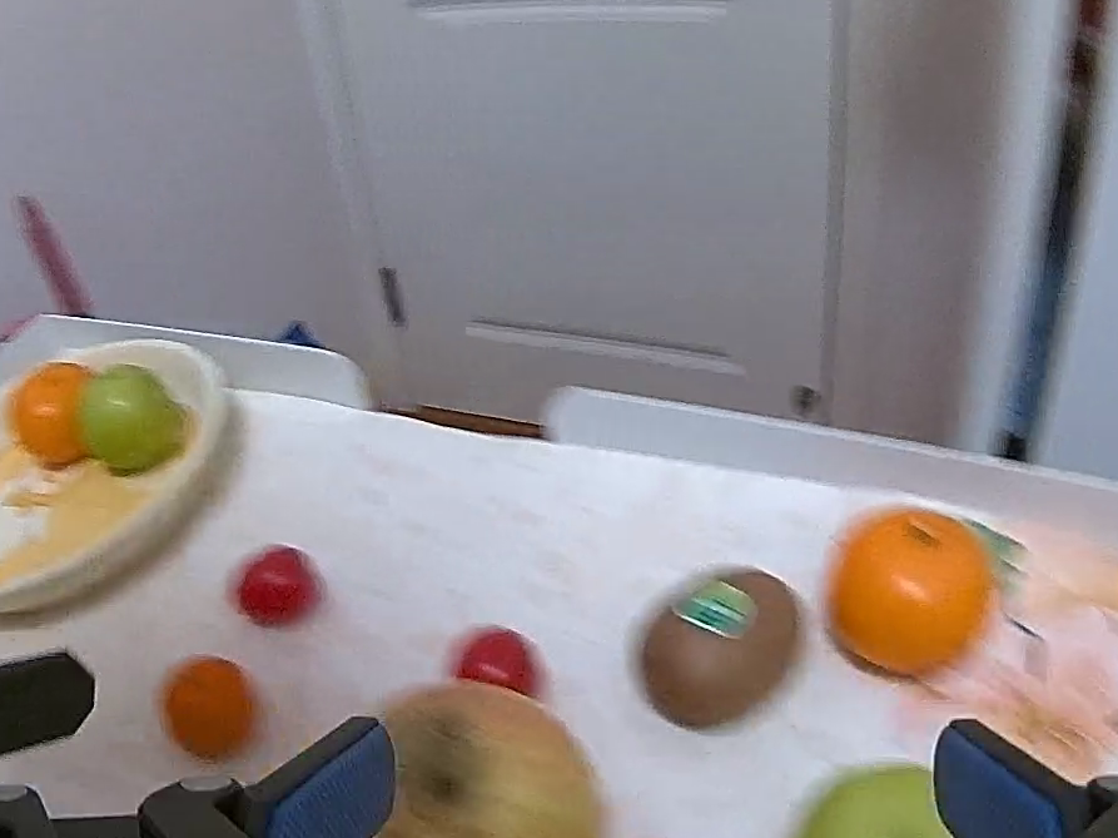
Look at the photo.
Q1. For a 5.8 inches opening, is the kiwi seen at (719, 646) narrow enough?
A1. Yes.

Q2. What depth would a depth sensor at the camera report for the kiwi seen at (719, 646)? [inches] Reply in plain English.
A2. I'd say 11.7 inches.

